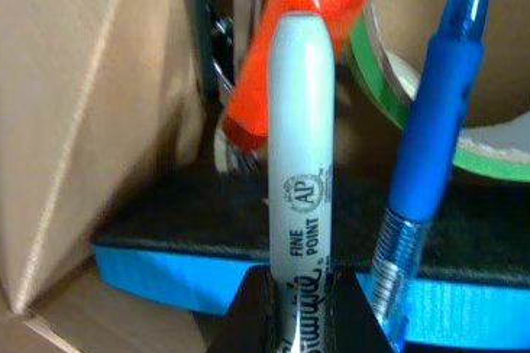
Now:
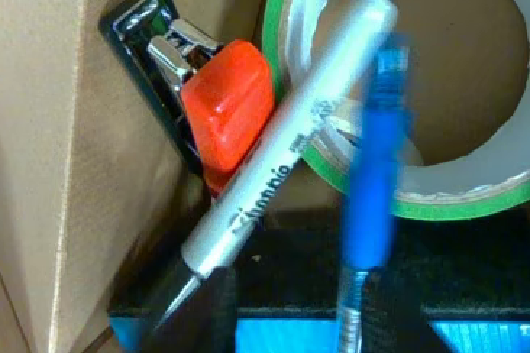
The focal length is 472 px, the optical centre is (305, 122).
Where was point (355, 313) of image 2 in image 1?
[394, 268]
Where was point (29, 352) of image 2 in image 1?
out of view
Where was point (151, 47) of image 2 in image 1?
out of view
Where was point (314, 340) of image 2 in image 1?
hidden
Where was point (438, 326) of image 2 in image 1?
[481, 291]
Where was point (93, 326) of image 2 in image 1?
[75, 252]
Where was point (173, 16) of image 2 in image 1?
out of view
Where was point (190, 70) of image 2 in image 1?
out of view
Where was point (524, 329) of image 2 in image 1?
out of view
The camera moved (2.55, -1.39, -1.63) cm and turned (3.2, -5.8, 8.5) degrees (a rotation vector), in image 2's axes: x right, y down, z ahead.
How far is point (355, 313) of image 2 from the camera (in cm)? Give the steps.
Same point in image 1: (394, 268)
Lens distortion: small
Without the rotation = (394, 268) rotated by (-3.2, 5.8, -8.5) degrees = (470, 283)
Shift in x = 470 - 355 = 115 px
Pixels from centre = 470 - 305 = 165 px
Depth = (focal length × move right - pixels from centre × move ahead) / shift = (472 × 2.55 - 165 × (-1.63)) / 115 = (1203.6 - (-268.95)) / 115 = 1472.55 / 115 = 12.8 cm
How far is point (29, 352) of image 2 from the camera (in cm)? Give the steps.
Same point in image 1: out of view, so can't triangulate
Depth by eye ≈ 16.3 cm
